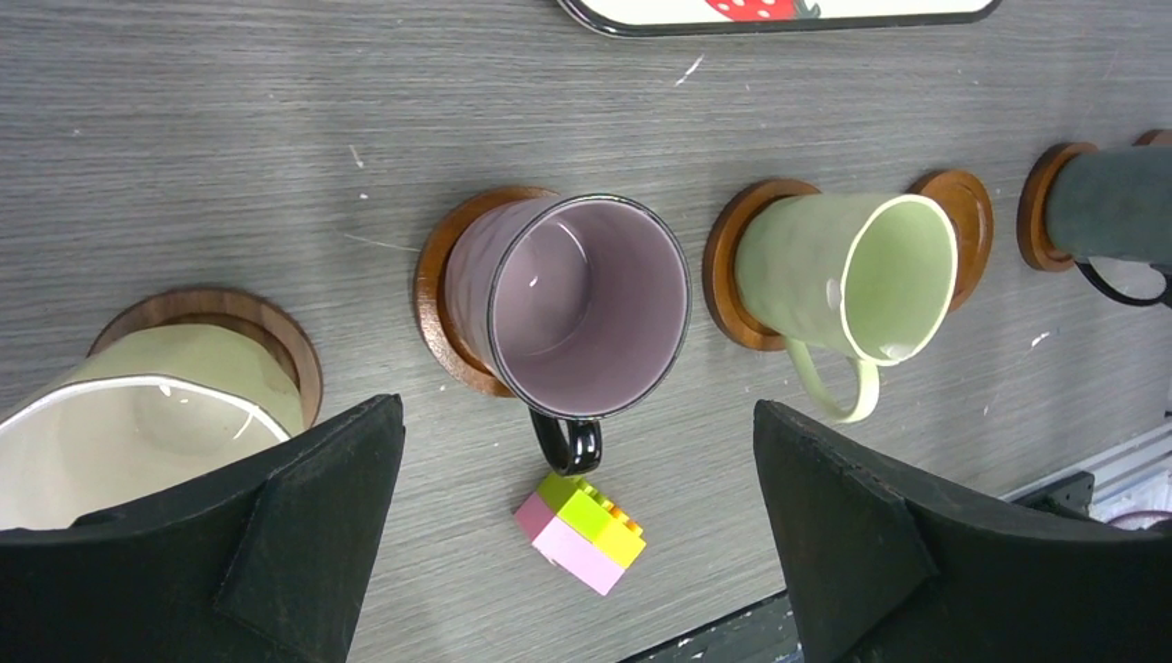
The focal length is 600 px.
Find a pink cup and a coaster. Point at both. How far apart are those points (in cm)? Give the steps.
Pink cup: at (567, 296), depth ~ 31.7 cm
Coaster: at (221, 307), depth ~ 25.2 cm
Difference in the image plane ~ 14.6 cm
Depth difference = 31.7 - 25.2 = 6.5 cm
Straight-line distance = sqrt(difference in the image plane**2 + depth difference**2) = sqrt(14.6**2 + 6.5**2) = 16.0 cm
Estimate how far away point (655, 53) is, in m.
0.32
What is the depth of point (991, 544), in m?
0.06
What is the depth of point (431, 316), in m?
0.29
